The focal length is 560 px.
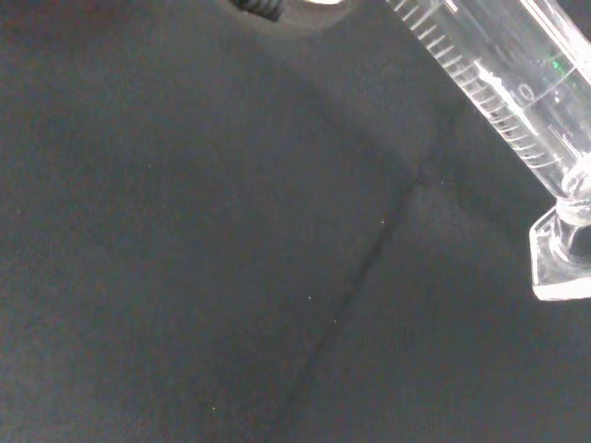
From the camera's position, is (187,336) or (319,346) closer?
(187,336)

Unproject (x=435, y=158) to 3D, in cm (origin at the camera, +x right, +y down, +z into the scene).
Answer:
(7.6, -3.6, 31.3)

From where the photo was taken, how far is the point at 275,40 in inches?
11.21

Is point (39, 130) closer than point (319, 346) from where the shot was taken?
Yes

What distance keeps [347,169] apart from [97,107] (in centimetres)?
12.5

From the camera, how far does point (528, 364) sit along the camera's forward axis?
32.6 centimetres

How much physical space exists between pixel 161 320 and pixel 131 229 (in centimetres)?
4.4

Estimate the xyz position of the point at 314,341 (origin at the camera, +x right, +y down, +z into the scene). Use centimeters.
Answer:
(0.8, 6.0, 28.4)

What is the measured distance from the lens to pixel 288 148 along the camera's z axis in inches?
11.19

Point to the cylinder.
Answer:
(517, 102)

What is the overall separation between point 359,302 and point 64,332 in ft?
0.463

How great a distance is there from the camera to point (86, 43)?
25.4 cm

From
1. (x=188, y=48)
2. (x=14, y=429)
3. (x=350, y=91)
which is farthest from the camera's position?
(x=350, y=91)

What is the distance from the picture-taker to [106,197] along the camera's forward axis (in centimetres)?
25.4

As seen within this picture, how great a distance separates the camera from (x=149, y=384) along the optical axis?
0.256 m

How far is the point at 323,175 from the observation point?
290 millimetres

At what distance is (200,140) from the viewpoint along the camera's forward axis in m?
0.270

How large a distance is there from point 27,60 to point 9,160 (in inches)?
1.74
